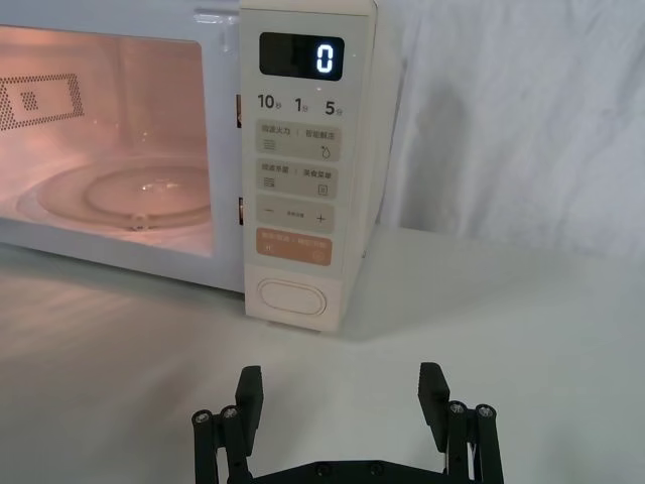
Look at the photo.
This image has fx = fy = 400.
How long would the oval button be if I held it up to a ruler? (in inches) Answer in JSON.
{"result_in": 2.2}

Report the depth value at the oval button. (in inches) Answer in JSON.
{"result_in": 12.6}

